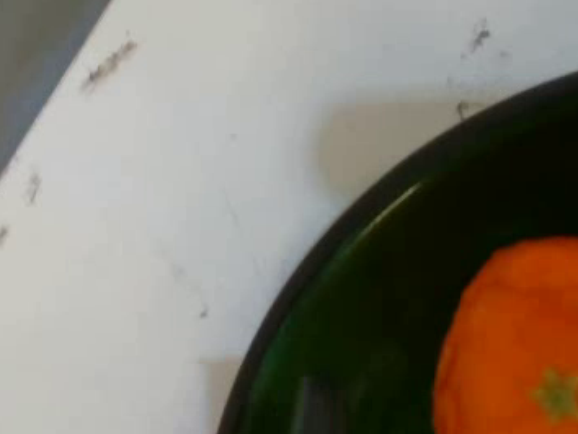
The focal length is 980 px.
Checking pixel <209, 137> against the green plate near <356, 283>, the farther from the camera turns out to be pixel <209, 137>.
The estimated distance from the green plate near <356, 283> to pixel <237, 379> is 3.5 centimetres.
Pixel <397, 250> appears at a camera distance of 20.0 centimetres.
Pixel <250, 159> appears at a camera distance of 22.8 centimetres.
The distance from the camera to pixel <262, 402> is 20.8 centimetres.
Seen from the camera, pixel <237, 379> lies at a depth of 21.3 centimetres.
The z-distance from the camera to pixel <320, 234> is 22.1 centimetres.
